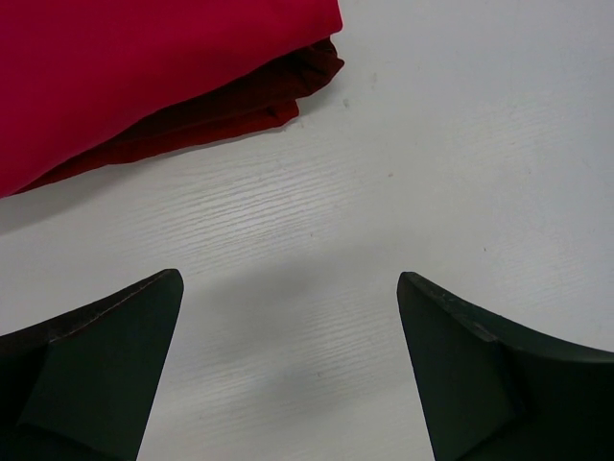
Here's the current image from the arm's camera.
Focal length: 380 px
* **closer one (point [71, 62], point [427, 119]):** point [71, 62]
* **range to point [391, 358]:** 27.6 centimeters
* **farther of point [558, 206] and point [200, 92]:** point [558, 206]
